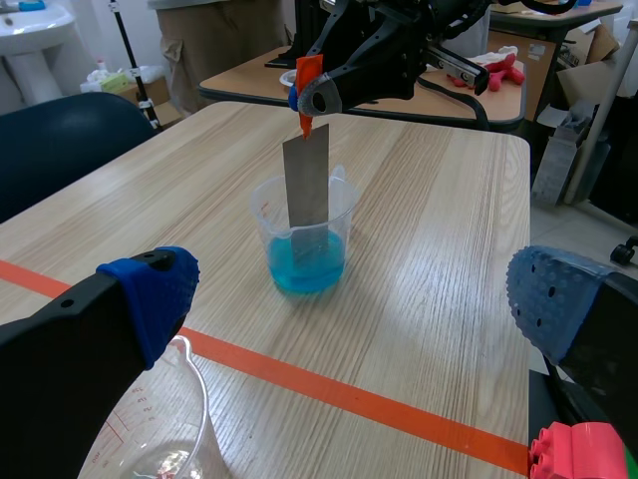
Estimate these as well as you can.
- the surface at <564, 418>-the surface at <118, 72> closer to camera: The surface at <564, 418>.
- the surface at <532, 445> depth estimate: 24.6 cm.
- the surface at <230, 40> camera range: 114.2 cm.
- distance camera to the surface at <501, 445>: 25.5 cm.
- range the surface at <501, 445> to the surface at <337, 378>: 11.9 cm.
- distance camera to the surface at <337, 378>: 29.9 cm.
- range to the surface at <354, 282>: 38.1 cm.
